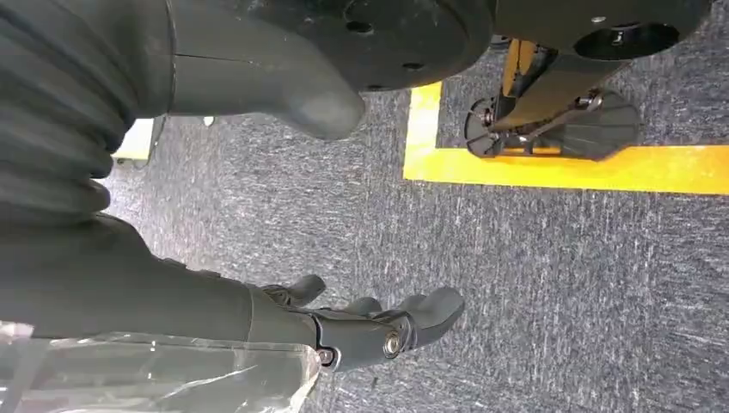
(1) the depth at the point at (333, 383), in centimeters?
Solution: 77.3
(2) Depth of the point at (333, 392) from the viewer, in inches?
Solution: 30.3
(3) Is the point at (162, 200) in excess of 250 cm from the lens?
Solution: no
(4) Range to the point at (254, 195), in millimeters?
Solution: 963
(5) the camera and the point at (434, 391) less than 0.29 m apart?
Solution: no
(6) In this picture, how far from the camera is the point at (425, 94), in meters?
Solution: 0.702
